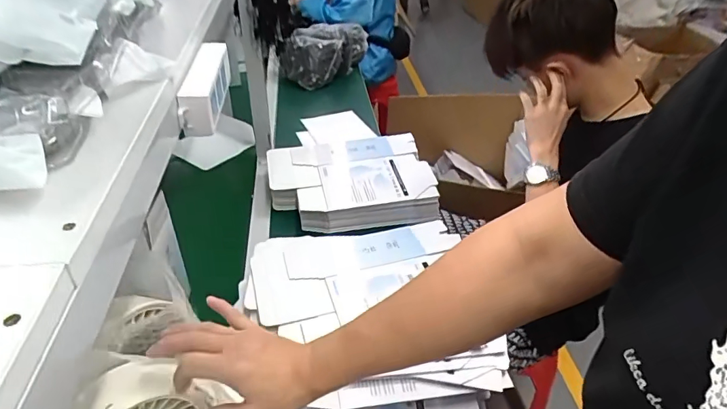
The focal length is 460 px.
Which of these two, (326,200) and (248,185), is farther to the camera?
(248,185)

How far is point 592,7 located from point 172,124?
72.7cm

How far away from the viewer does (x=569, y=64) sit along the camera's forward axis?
82.6 centimetres

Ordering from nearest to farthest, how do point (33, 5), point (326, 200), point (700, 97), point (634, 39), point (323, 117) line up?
point (700, 97) < point (33, 5) < point (326, 200) < point (323, 117) < point (634, 39)

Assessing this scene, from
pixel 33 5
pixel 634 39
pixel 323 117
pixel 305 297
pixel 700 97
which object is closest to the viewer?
pixel 700 97

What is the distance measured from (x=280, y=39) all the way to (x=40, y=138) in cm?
80.7

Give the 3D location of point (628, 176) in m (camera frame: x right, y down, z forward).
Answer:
(0.169, -0.018, 0.295)

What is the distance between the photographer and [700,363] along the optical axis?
0.22 meters

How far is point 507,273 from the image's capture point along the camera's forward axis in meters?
0.39

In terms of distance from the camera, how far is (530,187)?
82.6 cm

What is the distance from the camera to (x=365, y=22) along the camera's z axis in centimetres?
194.5

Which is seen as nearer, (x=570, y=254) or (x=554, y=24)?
(x=570, y=254)

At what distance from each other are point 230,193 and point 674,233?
1094 mm

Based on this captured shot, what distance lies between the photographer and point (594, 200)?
1.048 feet

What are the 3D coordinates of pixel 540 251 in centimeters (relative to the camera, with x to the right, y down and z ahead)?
(14.5, 3.8, 37.9)

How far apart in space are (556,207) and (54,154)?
381 mm

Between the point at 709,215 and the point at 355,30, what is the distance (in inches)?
60.60

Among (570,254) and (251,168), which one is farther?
(251,168)

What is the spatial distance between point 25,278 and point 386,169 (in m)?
0.83

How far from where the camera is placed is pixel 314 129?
1356 mm

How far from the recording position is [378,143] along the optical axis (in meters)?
1.11

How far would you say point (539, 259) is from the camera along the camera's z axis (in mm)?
380

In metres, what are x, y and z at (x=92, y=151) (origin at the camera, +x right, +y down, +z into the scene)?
(-0.212, -0.042, 0.361)
